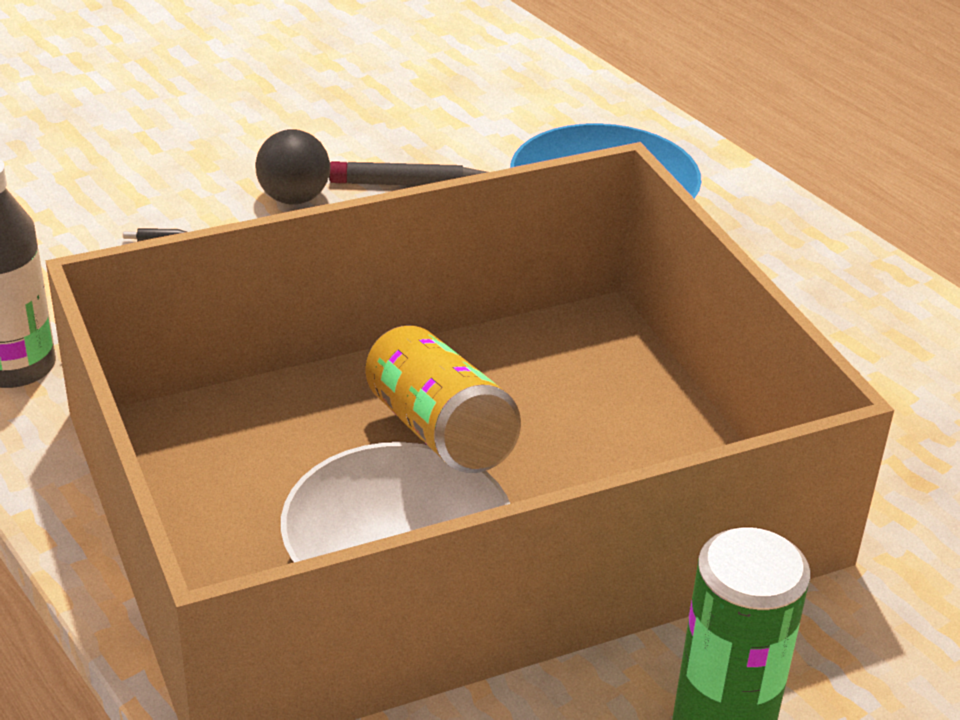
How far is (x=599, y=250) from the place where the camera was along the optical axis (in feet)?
3.748

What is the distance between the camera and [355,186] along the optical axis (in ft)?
4.185

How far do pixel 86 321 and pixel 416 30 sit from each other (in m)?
0.580

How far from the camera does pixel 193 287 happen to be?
1023 millimetres

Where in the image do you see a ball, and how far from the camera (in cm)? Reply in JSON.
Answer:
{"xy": [292, 166], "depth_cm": 121.3}

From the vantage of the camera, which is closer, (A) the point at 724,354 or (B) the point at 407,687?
(B) the point at 407,687

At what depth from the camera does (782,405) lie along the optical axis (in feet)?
3.258

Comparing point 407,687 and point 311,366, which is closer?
point 407,687

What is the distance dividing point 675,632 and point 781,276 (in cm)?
36.7

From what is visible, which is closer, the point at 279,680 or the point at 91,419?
the point at 279,680

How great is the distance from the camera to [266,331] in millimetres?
1067

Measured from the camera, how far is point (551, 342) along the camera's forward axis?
1124mm

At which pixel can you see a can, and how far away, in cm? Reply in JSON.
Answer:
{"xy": [443, 399], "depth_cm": 92.9}

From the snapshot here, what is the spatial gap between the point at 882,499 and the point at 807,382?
0.109 metres

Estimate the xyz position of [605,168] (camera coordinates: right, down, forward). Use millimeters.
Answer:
(84, -128, 1100)

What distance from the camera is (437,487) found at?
980mm

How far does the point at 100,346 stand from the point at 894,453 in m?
0.507

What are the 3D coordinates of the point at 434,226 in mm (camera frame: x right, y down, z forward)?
(-30, -87, 1071)

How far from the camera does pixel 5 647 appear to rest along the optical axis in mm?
2048
